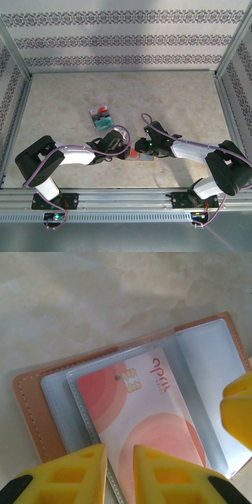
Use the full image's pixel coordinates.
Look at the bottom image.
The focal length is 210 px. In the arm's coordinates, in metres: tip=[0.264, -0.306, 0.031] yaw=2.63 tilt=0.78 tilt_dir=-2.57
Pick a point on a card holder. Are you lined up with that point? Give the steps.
Card holder: at (32, 404)
Where the gripper would land if it went straight down: (113, 453)
Error right in the image ≈ -0.038 m
Error up in the image ≈ 0.022 m
Image right, in the arm's axes = (cos(yaw), sin(yaw)) = (cos(2.63), sin(2.63)) = (-0.872, 0.490)
Image up, in the arm's axes = (-sin(yaw), cos(yaw)) = (-0.490, -0.872)
Move = error right × image right + error up × image up = -0.038 × (-0.872, 0.490) + 0.022 × (-0.490, -0.872) = (0.022, -0.038) m
Goal = tip + move = (0.264, -0.306) + (0.022, -0.038) = (0.286, -0.344) m
Length of the move = √(0.022² + (-0.038)²) = 0.044 m
Lined up (within 0.02 m)? 0.044 ≥ 0.02, so no
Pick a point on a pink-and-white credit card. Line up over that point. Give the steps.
Pink-and-white credit card: at (148, 409)
Where the gripper would land if it went straight down: (113, 453)
Error right in the image ≈ 0.019 m
Error up in the image ≈ 0.021 m
Image right, in the arm's axes = (cos(yaw), sin(yaw)) = (cos(2.63), sin(2.63)) = (-0.872, 0.490)
Image up, in the arm's axes = (-sin(yaw), cos(yaw)) = (-0.490, -0.872)
Move = error right × image right + error up × image up = 0.019 × (-0.872, 0.490) + 0.021 × (-0.490, -0.872) = (-0.027, -0.009) m
Goal = tip + move = (0.264, -0.306) + (-0.027, -0.009) = (0.237, -0.315) m
Length of the move = √((-0.027)² + (-0.009)²) = 0.028 m
Already lined up (within 0.02 m)? 0.028 ≥ 0.02, so no
